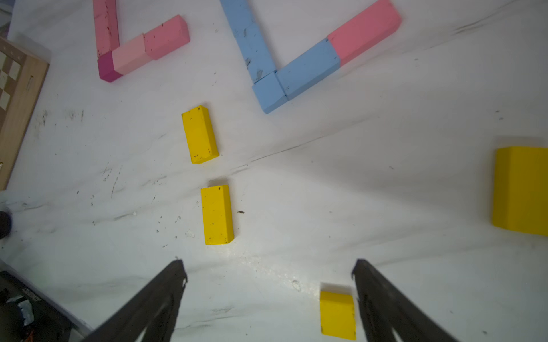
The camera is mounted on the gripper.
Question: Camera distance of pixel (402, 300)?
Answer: Roughly 6.7cm from the viewpoint.

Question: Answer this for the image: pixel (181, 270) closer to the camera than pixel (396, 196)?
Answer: yes

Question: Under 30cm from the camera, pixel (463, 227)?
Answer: yes

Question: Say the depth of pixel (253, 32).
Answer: Pixel (253, 32) sits about 21.5cm away.

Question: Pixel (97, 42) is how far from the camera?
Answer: Somewhere near 28.5cm.

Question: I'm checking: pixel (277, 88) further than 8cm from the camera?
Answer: yes

